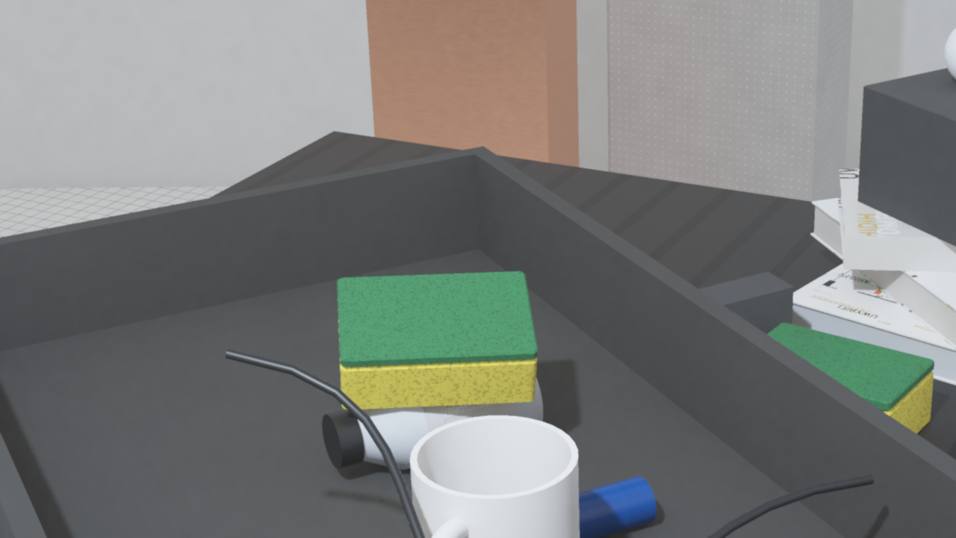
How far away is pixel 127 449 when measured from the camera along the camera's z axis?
3.190 feet

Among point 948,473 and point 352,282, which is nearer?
point 948,473

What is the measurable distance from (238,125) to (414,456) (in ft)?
8.764

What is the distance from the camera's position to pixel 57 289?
110.1 centimetres

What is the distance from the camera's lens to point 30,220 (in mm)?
3308

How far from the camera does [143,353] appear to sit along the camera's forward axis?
1088 mm

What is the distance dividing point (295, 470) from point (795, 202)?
51.4 centimetres

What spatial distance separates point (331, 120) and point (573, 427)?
244.6 centimetres

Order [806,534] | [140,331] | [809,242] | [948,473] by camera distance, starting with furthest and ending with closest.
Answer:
[809,242] → [140,331] → [806,534] → [948,473]

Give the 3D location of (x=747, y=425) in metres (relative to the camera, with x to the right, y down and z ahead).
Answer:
(0.146, 0.085, 0.926)

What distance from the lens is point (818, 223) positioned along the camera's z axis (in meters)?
1.163

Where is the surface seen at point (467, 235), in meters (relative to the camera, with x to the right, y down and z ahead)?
(-0.007, -0.024, 1.217)

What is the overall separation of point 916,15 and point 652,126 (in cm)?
93.2

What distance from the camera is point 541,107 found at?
7.037ft

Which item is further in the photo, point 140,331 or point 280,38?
point 280,38

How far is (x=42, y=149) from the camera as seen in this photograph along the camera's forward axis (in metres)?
3.438

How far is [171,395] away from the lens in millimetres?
1032
